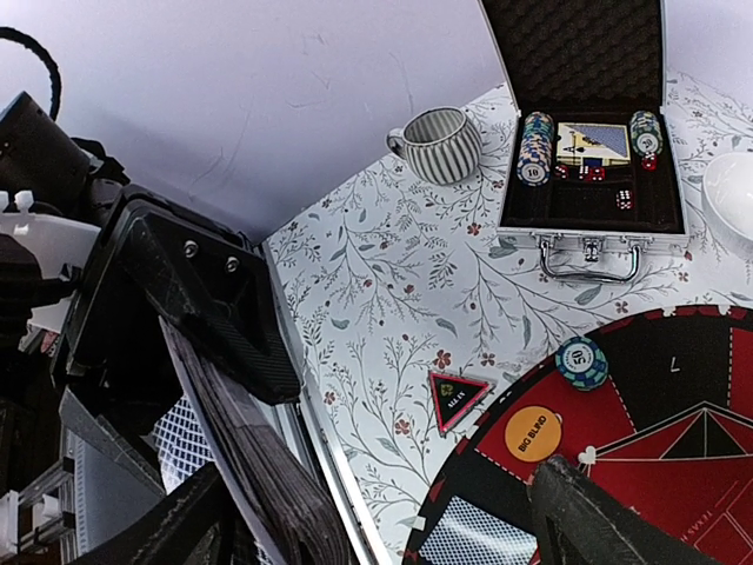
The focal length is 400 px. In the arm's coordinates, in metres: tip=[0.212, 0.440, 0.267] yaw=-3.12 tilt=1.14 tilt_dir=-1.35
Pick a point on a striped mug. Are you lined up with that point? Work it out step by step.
Striped mug: pixel (438, 144)
Spot straight below the gripper: (509, 517)
Gap right in the image ≈ 0.005 m (as if seen from straight overhead; perspective puts the point's pixel left of the landing spot)
Gap up in the image ≈ 0.388 m
Image right, in the arm's axes = (cos(yaw), sin(yaw)) = (cos(-3.12), sin(-3.12)) = (-1.000, -0.022)
Image up, in the arm's axes = (-sin(yaw), cos(yaw)) = (0.022, -1.000)
Move = gap right · image right + gap up · image up = 0.005 · (-1.000, -0.022) + 0.388 · (0.022, -1.000) = (0.004, -0.388) m
Target = tip + move = (0.212, 0.440) + (0.004, -0.388) = (0.216, 0.052) m
Length of the move = √(0.004² + (-0.388)²) = 0.388 m
Lined up (within 0.02 m)? 0.388 ≥ 0.02, so no
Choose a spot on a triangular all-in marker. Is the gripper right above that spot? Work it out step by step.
Triangular all-in marker: pixel (455, 394)
Spot straight below the gripper: (509, 517)
Gap right in the image ≈ -0.033 m
Gap up in the image ≈ 0.118 m
Image right, in the arm's axes = (cos(yaw), sin(yaw)) = (cos(-3.12), sin(-3.12)) = (-1.000, -0.022)
Image up, in the arm's axes = (-sin(yaw), cos(yaw)) = (0.022, -1.000)
Move = gap right · image right + gap up · image up = -0.033 · (-1.000, -0.022) + 0.118 · (0.022, -1.000) = (0.036, -0.117) m
Target = tip + move = (0.212, 0.440) + (0.036, -0.117) = (0.248, 0.323) m
Length of the move = √(0.036² + (-0.117)²) = 0.122 m
Lined up (within 0.02 m)? 0.122 ≥ 0.02, so no
